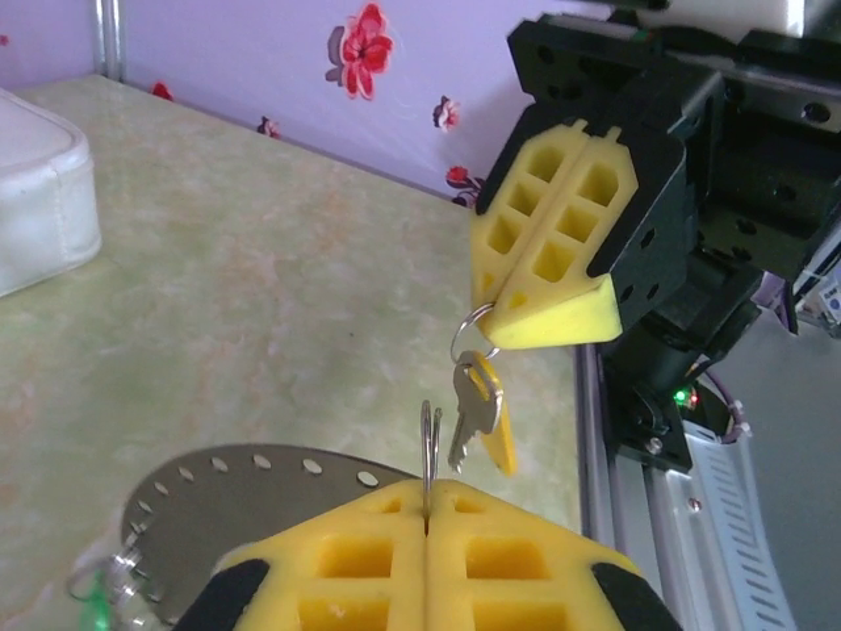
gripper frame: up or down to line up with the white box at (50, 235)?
down
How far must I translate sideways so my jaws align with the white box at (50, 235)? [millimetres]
left 270
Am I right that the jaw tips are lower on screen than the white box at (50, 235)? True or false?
True.
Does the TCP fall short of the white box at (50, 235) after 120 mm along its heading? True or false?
True.
